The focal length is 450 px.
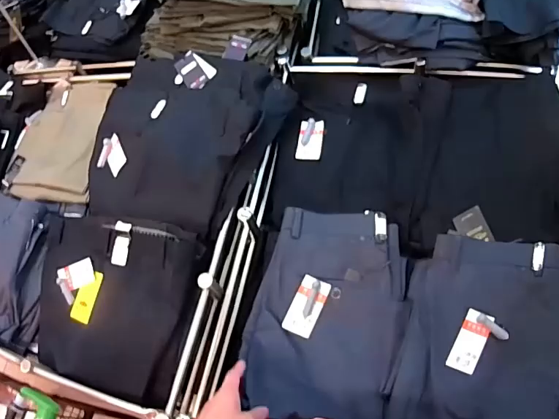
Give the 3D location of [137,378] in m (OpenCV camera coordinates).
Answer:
(-0.228, 0.290, 0.693)

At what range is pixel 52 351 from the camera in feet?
2.43

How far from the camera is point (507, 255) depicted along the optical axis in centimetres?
63.9

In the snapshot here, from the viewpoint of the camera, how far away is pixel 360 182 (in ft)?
2.58

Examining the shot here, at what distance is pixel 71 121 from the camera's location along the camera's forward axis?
99.8 centimetres

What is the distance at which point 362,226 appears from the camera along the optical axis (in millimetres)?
720

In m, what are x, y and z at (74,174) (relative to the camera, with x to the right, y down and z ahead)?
(-0.457, -0.072, 0.932)

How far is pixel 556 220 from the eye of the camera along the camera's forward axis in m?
0.63

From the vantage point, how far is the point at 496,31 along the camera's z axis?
74.4 centimetres

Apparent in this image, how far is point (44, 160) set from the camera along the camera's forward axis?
96.6 centimetres

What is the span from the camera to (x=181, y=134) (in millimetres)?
808
